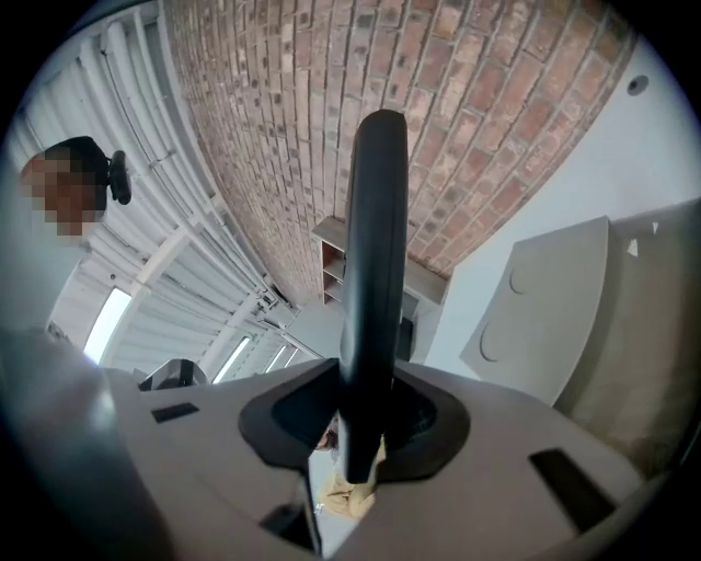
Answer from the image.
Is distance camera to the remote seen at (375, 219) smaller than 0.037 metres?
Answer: No
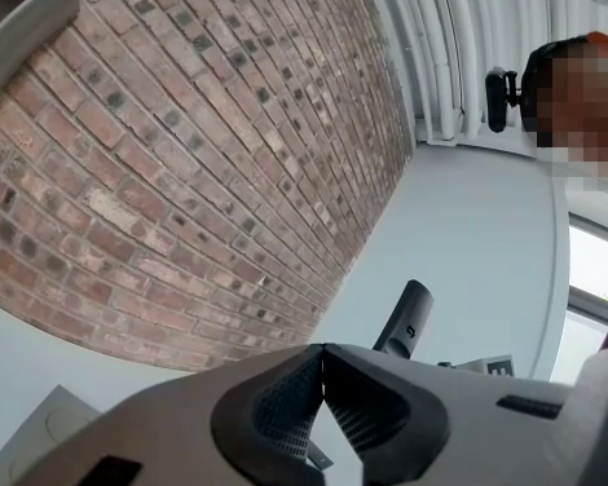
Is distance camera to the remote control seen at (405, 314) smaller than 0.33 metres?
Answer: Yes
